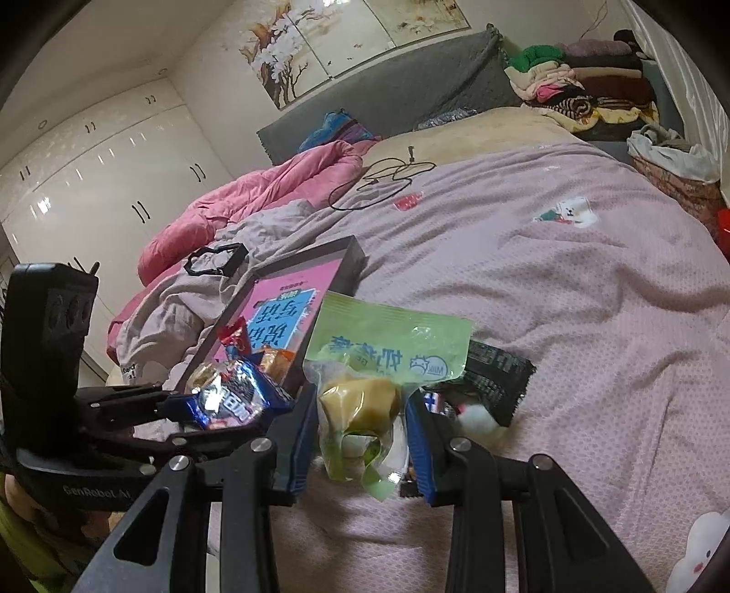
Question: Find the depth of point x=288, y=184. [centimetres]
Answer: The depth is 92cm.

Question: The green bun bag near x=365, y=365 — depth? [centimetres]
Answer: That's 12cm.

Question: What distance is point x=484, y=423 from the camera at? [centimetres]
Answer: Depth: 16cm.

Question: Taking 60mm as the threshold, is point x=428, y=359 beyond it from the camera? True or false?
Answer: True.

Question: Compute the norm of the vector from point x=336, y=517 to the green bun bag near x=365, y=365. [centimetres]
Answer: They're about 12cm apart.

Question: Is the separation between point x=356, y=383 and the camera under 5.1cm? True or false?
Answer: False.

